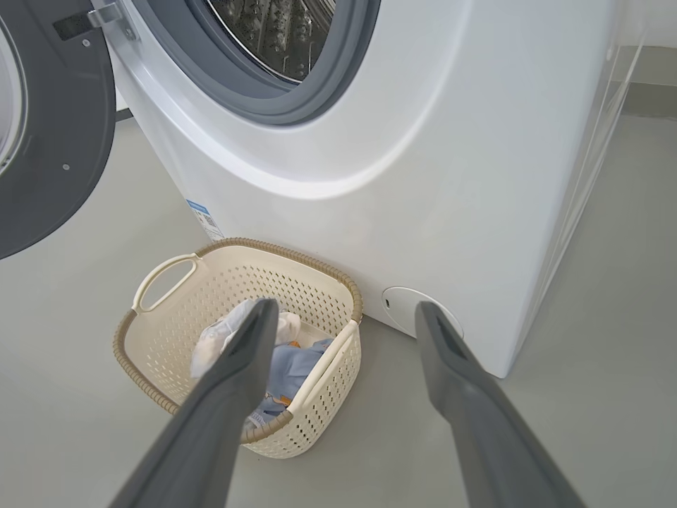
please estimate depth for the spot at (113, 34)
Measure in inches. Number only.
15.3
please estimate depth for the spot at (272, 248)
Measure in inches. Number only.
18.2
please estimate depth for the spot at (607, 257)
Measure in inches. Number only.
19.5
